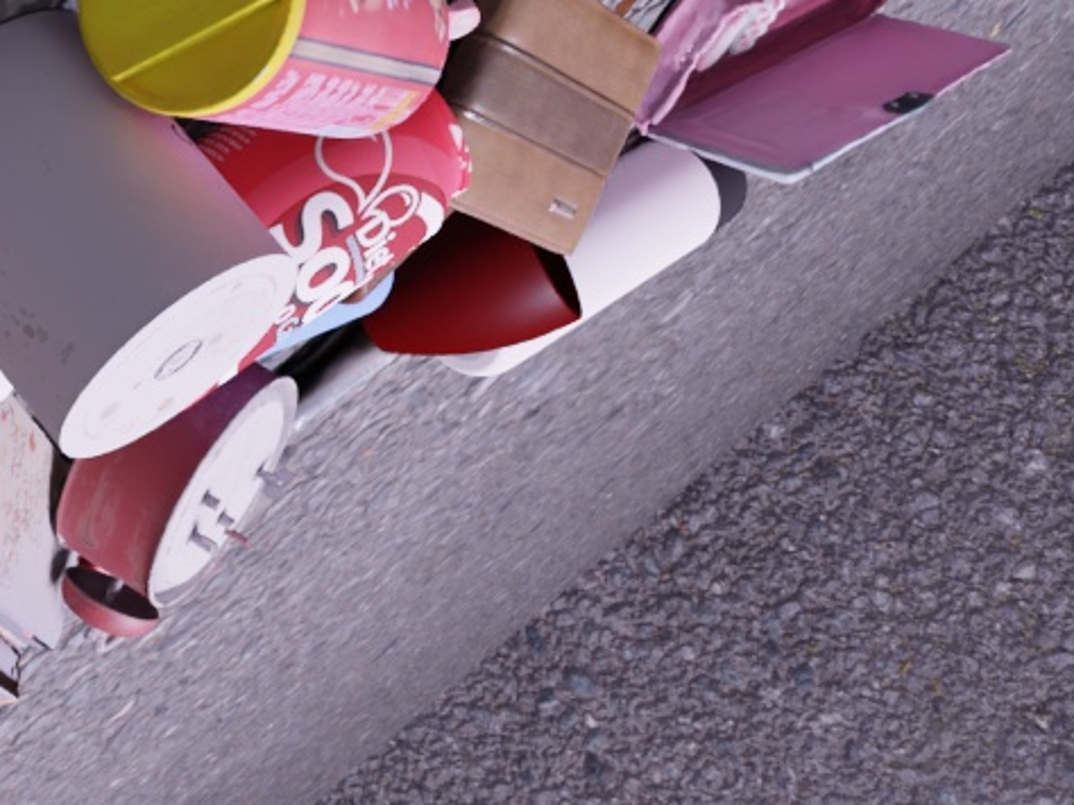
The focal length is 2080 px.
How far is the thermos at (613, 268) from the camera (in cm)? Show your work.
Edges: (475, 378), (706, 161)
True size across the line of sight ~ 16.9 cm
Apparent size = sqrt((706 - 475)**2 + (378 - 161)**2) = 317 px
Depth = focal length * true size / apparent size = 2080 * 16.9 / 317 = 110.9 cm
